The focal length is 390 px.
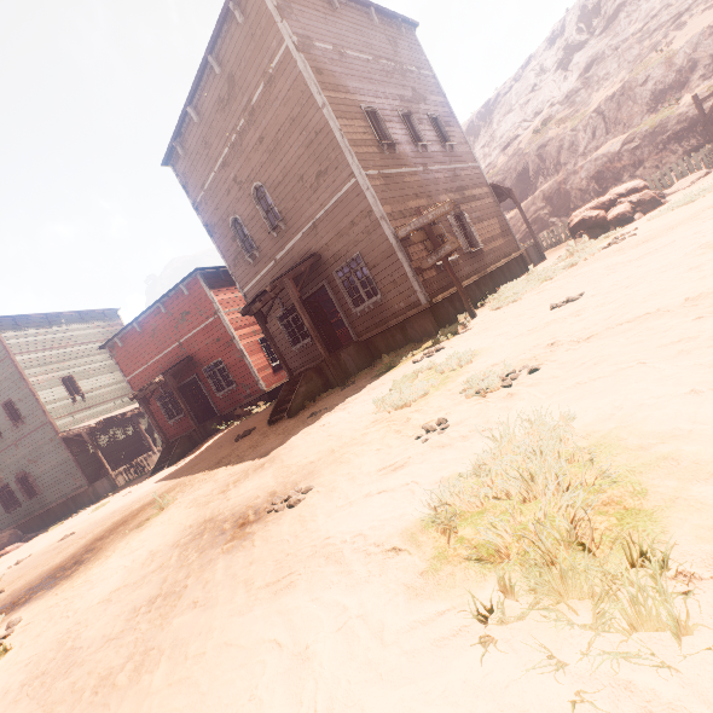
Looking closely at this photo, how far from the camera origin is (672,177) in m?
18.4

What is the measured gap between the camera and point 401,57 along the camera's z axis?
1453 cm

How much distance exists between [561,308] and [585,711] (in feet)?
20.7

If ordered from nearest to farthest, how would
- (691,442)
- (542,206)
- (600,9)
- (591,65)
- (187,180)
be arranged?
(691,442) → (187,180) → (542,206) → (591,65) → (600,9)

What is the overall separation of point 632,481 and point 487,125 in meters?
58.1

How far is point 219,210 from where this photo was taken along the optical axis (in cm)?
1541

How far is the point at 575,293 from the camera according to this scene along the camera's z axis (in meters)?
7.02

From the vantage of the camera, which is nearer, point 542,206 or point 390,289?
point 390,289

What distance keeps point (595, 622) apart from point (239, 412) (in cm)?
1694

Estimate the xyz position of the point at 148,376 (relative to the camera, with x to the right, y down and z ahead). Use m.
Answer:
(-10.86, 1.07, 20.49)

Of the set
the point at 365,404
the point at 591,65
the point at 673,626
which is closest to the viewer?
the point at 673,626

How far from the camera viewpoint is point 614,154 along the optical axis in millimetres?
21210

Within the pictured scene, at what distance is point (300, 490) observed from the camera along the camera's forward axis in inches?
170

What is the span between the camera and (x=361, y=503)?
3189 mm

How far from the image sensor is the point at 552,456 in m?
2.24

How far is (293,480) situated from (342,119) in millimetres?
10264

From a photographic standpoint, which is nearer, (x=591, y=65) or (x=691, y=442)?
(x=691, y=442)

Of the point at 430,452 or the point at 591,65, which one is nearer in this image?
the point at 430,452

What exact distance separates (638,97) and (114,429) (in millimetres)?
37918

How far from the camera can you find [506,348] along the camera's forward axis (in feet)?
18.8

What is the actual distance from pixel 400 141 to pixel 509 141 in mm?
33662

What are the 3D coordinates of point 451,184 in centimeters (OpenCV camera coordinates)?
(346, -624, 1407)

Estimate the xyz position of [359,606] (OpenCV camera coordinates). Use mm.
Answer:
(17, 1295, 1983)
